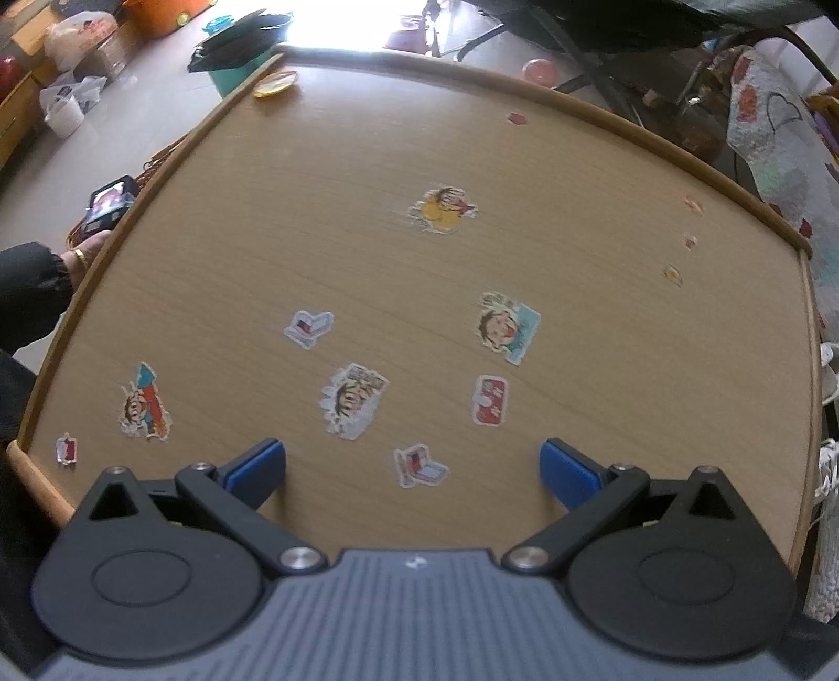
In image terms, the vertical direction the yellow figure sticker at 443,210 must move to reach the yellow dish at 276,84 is up.
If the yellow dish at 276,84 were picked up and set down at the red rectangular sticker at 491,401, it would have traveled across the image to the right.
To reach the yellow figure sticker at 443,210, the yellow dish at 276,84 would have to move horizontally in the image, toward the right.
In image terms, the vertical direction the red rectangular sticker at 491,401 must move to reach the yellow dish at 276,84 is up.
